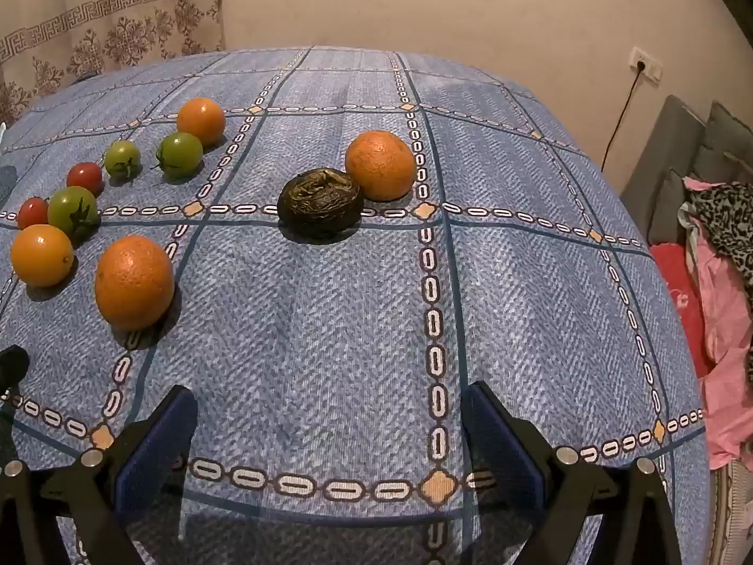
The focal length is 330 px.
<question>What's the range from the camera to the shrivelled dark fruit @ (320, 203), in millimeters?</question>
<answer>Estimated at 143mm.</answer>
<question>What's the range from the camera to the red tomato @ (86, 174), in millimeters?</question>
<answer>Estimated at 170mm.</answer>
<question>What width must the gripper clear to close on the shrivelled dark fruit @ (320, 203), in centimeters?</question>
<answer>It measures about 4.0cm.</answer>
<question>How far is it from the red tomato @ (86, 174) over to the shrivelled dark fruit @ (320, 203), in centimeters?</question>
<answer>Roughly 17.1cm in a straight line.</answer>
